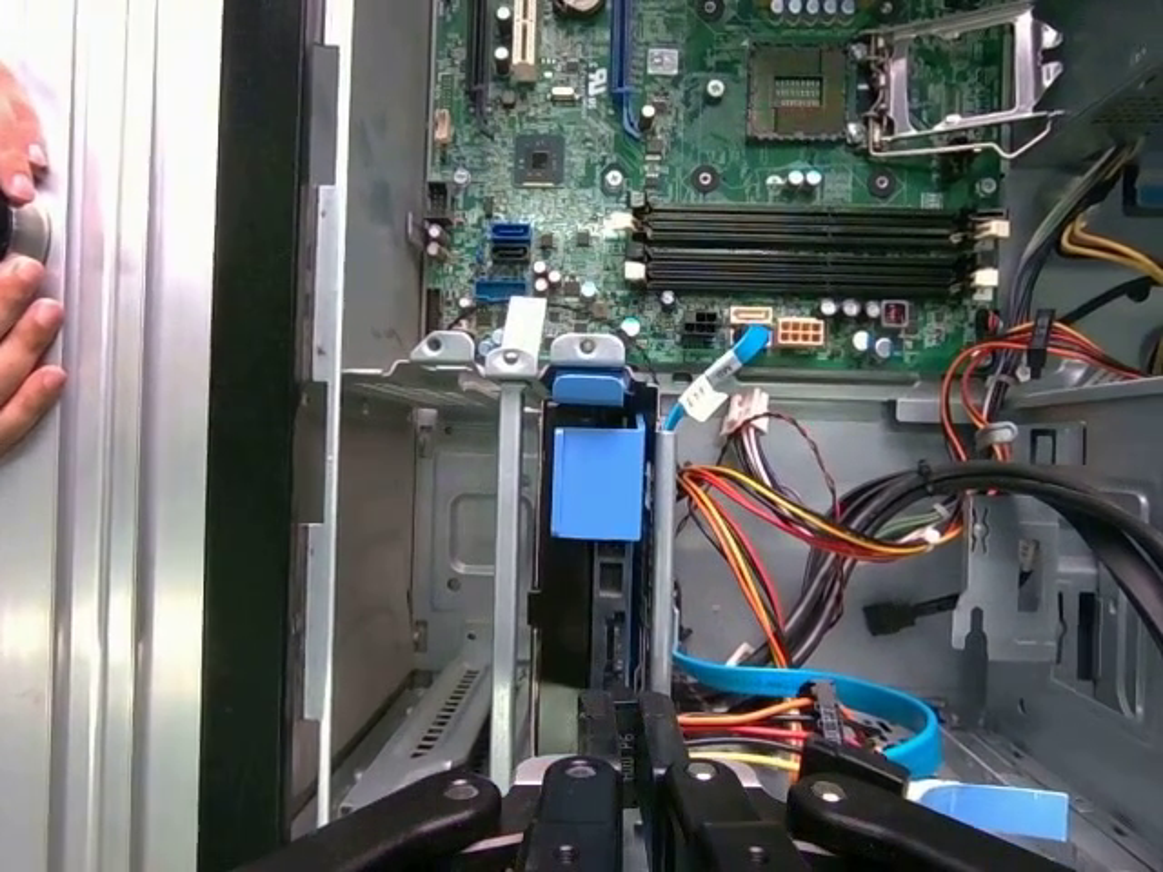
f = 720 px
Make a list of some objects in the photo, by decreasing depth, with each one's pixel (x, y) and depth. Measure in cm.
- green motherboard: [646, 169], 30.7 cm
- metal computer case: [398, 616], 29.2 cm
- black cable bundle: [1102, 177], 28.3 cm
- blue flat cable: [756, 338], 26.0 cm
- black cable bundle: [1125, 544], 20.8 cm

